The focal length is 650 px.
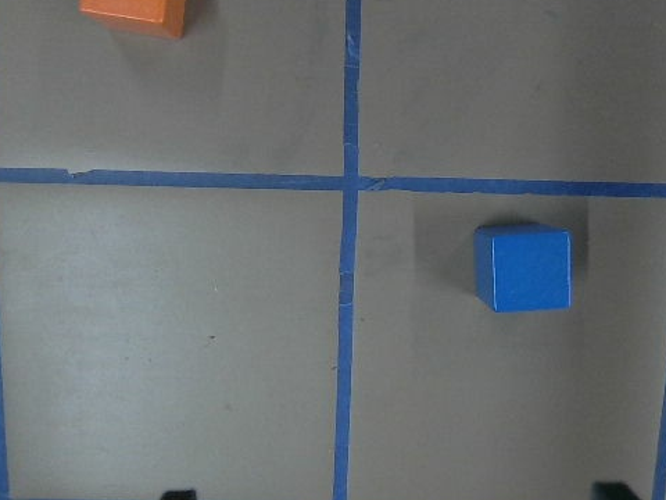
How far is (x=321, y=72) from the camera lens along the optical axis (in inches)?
17.07

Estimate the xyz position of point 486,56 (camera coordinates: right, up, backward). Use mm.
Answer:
(102, 129, -433)

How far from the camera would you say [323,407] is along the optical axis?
1.518 ft

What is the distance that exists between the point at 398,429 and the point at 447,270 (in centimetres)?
12.2

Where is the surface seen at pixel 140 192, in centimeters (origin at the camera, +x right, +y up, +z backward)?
(-13.1, 3.9, -44.3)

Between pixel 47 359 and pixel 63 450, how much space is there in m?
0.069

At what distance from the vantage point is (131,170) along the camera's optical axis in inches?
17.36

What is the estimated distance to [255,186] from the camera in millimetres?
443

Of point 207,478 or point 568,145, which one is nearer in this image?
point 568,145

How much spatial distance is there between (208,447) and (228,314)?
0.329 feet

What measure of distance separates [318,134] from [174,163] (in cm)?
10.0

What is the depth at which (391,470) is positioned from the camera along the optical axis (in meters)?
0.469

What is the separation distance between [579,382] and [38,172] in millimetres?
406

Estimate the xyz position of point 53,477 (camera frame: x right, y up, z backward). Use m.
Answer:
(-0.204, -0.165, -0.468)

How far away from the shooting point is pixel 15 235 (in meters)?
0.446

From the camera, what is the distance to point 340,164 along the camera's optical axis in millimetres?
441

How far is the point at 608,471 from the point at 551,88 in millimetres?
281

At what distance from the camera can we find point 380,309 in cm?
45.4

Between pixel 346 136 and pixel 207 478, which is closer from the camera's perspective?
pixel 346 136

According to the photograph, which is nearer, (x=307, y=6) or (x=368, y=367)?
(x=307, y=6)

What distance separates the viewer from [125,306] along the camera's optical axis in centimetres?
45.3
